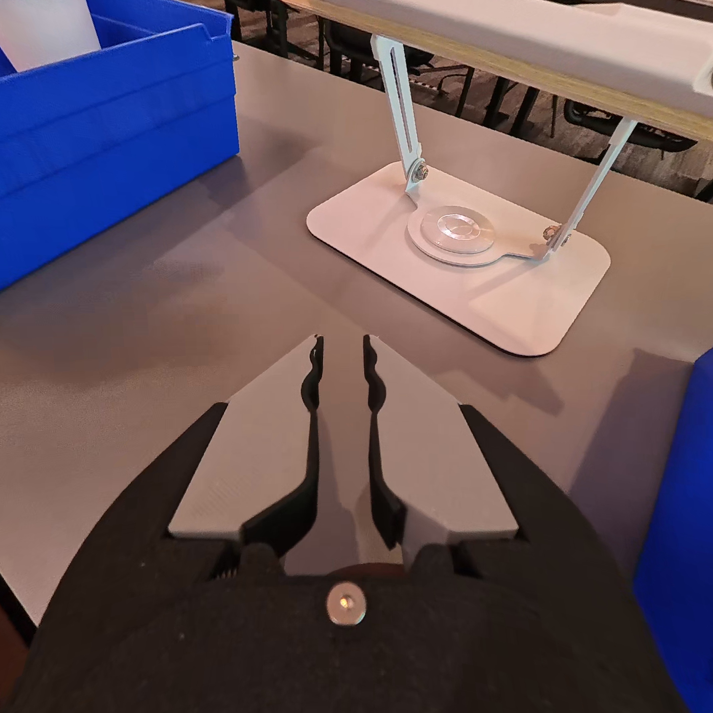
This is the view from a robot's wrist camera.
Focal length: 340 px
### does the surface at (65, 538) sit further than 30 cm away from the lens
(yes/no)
No.

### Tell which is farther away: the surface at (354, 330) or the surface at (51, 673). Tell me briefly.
It would be the surface at (354, 330).

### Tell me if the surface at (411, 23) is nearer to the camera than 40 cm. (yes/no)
Yes.

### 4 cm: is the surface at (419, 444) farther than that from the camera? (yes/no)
Yes.

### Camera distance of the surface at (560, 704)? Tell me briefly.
4.0 cm, roughly.

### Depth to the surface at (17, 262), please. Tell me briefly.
Approximately 22.9 cm.

